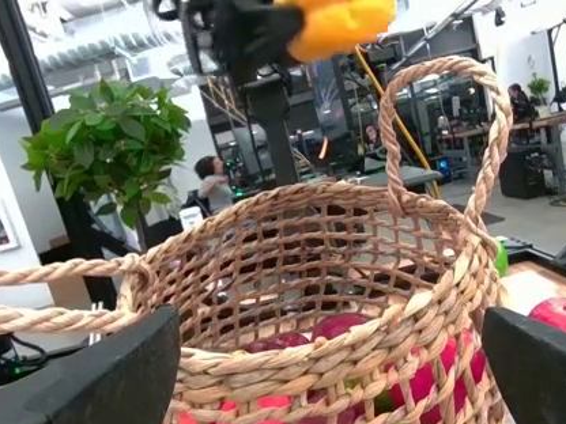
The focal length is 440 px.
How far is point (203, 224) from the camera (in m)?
0.40
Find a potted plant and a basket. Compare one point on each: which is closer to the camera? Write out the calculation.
Potted plant: at (105, 148), depth ~ 56.4 cm
Basket: at (323, 249), depth ~ 48.0 cm
Compare the depths: 48.0 < 56.4
Closer: basket
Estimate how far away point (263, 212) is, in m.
0.43
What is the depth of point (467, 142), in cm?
548.8
